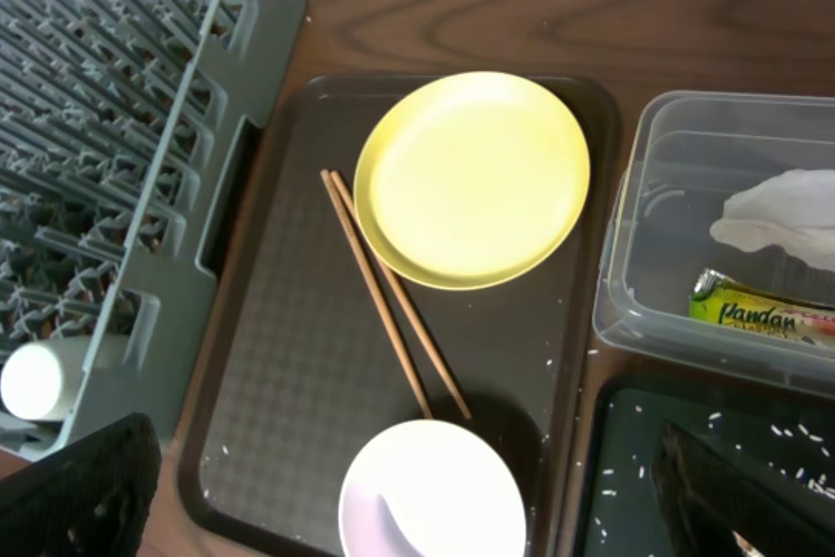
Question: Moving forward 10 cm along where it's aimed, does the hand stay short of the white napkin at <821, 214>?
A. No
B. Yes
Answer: B. Yes

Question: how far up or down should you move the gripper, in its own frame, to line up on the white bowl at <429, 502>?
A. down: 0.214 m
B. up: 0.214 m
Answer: A. down: 0.214 m

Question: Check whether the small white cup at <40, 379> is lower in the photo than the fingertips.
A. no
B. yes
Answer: A. no

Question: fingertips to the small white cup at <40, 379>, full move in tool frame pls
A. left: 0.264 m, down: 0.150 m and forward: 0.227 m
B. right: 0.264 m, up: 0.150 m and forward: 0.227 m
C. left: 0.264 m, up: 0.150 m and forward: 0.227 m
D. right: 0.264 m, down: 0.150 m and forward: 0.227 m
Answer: A. left: 0.264 m, down: 0.150 m and forward: 0.227 m

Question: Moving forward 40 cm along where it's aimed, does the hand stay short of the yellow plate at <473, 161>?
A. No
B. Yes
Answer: A. No

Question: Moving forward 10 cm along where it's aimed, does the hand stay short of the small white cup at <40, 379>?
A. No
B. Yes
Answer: B. Yes

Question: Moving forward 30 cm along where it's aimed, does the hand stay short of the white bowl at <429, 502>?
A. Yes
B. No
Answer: B. No

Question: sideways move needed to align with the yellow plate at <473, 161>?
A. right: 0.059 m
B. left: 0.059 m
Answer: A. right: 0.059 m

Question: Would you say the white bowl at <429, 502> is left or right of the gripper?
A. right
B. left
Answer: A. right

